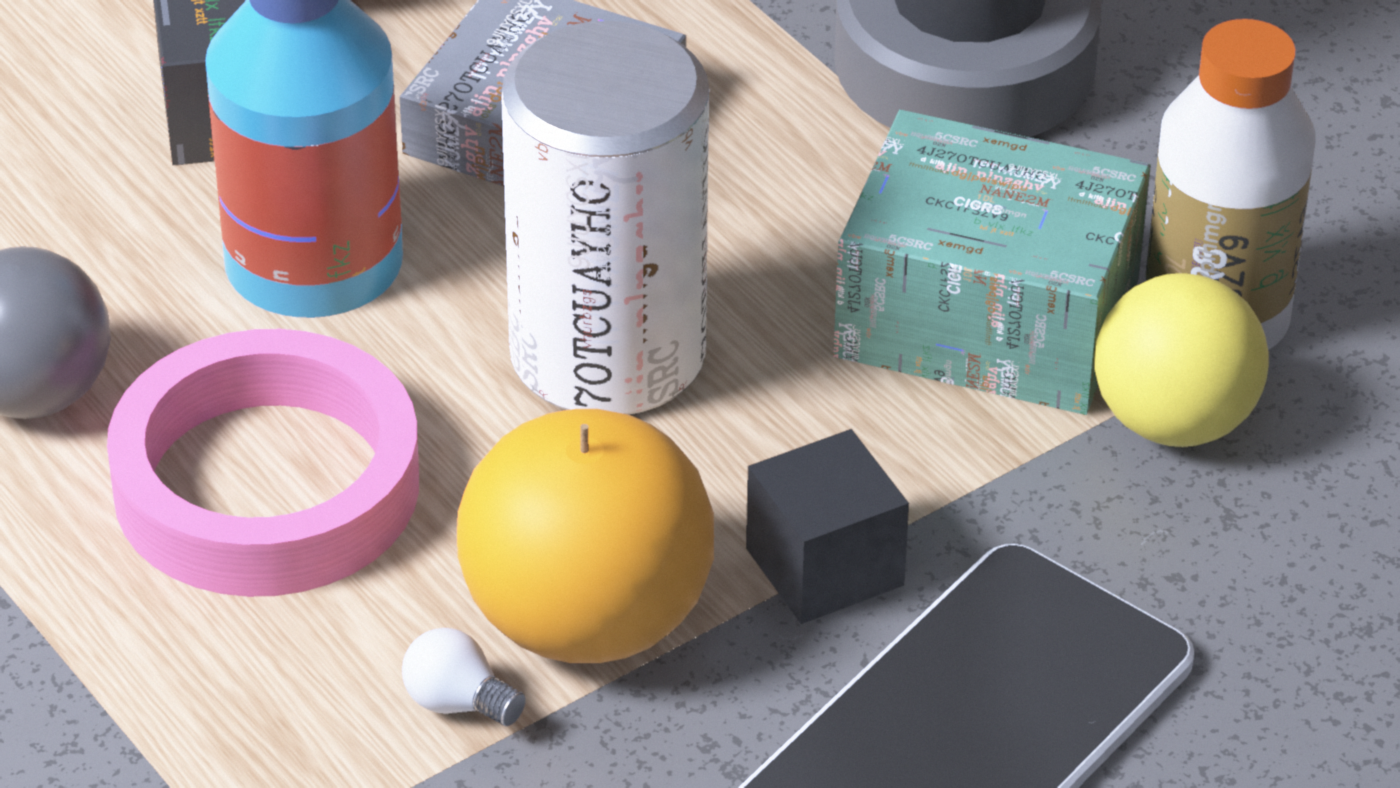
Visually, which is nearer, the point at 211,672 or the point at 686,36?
the point at 211,672

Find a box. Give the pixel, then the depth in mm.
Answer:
(988, 260), 1414 mm

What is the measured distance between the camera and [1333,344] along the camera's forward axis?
1465 millimetres

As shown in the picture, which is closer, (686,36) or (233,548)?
(233,548)

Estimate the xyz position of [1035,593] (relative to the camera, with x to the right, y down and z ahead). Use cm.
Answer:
(10.6, 6.3, 136.8)

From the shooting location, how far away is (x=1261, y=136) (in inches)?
55.10

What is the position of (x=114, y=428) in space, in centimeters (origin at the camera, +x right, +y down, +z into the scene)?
(-19.0, 1.1, 139.6)

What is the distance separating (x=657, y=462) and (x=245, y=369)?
174 mm

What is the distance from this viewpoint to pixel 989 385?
1.443 m

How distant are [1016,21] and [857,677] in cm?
29.2

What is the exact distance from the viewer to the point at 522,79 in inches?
54.02

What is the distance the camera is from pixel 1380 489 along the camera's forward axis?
141.5 centimetres

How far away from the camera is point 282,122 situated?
1.410m

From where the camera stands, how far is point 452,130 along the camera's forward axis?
1.512m

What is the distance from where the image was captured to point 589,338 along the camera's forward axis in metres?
1.407

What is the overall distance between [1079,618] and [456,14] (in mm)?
375

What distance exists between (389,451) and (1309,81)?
390 millimetres
